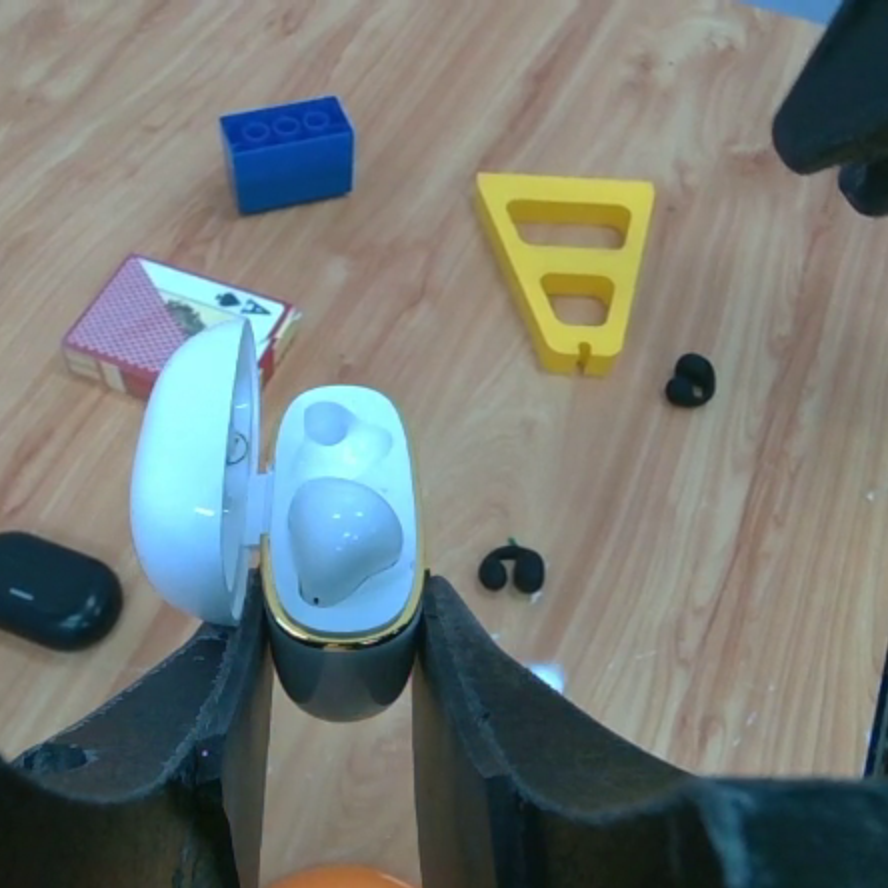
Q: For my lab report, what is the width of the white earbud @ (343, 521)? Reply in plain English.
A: I'd say 0.015 m.
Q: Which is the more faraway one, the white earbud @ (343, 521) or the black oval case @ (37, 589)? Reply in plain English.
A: The black oval case, by depth.
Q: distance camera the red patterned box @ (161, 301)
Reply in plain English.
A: I'd estimate 0.410 m.
